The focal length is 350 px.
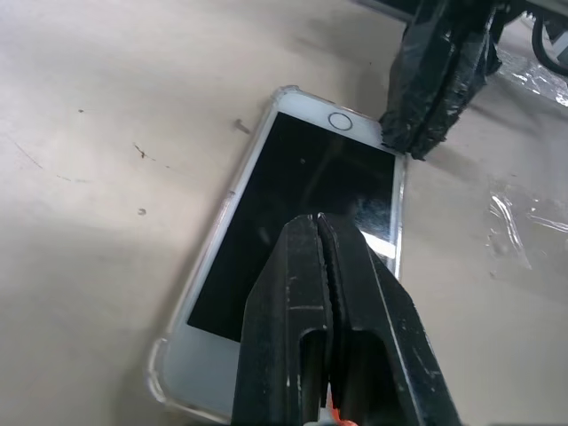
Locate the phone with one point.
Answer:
(306, 208)

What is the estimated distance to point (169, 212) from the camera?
0.11 m

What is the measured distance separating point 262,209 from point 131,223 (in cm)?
3.9

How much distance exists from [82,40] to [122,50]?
15 mm

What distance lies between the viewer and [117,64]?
13.4 centimetres

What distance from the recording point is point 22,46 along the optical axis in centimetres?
12.7

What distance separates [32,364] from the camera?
77 millimetres

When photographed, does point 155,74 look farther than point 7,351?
Yes

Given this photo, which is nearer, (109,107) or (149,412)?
(149,412)

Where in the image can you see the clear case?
(158, 377)

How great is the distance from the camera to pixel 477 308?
0.365ft

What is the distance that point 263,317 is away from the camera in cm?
6.3

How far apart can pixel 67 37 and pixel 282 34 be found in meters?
0.09

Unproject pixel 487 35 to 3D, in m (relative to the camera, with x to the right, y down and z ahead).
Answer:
(0.069, -0.061, 0.118)

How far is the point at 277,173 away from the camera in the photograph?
12.0 cm

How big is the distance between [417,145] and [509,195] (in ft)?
0.17

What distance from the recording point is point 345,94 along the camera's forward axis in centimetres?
15.8

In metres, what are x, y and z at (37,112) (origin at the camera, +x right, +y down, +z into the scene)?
(-0.081, -0.034, 0.114)

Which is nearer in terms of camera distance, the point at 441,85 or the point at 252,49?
the point at 441,85
